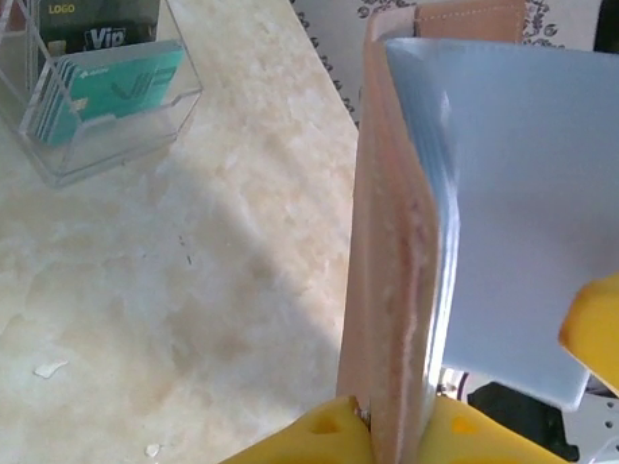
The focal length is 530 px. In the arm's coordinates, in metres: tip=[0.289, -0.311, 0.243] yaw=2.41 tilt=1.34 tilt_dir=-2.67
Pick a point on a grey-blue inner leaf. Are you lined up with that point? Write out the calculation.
Grey-blue inner leaf: pixel (545, 182)
Going straight down, the gripper lands: left of the picture
Offset right in the picture: about 0.017 m
Offset up in the picture: about 0.059 m
Picture right, in the arm's axes = (cos(yaw), sin(yaw)) = (cos(2.41), sin(2.41)) = (-0.744, 0.668)
Picture up, in the arm's axes = (-sin(yaw), cos(yaw)) = (-0.668, -0.744)
Move = offset right * picture right + offset up * picture up = 0.017 * (-0.744, 0.668) + 0.059 * (-0.668, -0.744) = (-0.052, -0.033) m
Target = tip + move = (0.289, -0.311) + (-0.052, -0.033) = (0.237, -0.344) m
Length of the move = sqrt((-0.052)^2 + (-0.033)^2) = 0.062 m
Lined up (within 0.02 m)? 0.062 >= 0.02, so no
